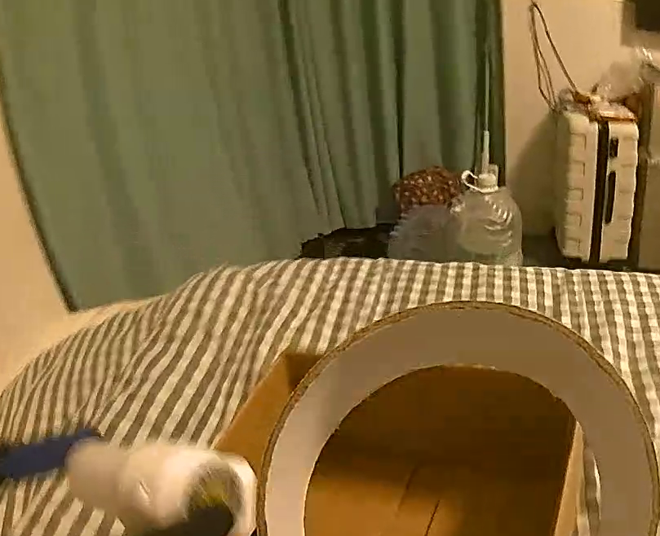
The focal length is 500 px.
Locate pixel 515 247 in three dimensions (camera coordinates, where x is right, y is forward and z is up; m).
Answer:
(0.635, 1.670, 0.086)

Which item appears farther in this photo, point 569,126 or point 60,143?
point 569,126

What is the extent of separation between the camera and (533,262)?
6.256 ft

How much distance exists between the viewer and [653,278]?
1.550 ft

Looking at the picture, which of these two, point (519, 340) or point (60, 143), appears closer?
point (519, 340)

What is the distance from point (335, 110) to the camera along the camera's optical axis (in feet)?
7.309

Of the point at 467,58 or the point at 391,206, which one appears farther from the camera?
the point at 391,206

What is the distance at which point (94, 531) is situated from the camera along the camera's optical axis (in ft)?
0.994

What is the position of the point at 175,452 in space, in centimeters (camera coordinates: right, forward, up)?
(-5.7, 16.5, -6.1)

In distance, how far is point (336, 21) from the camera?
2.057 metres

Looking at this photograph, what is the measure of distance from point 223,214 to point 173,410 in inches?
49.89

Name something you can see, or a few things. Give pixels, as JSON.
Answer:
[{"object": "large tape roll", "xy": [620, 429]}]

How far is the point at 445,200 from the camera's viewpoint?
7.151ft

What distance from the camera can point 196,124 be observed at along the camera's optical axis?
57.44 inches

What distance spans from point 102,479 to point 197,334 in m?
0.294

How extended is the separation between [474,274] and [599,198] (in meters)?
1.395

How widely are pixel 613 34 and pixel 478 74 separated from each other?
614mm

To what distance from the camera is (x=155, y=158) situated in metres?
1.281
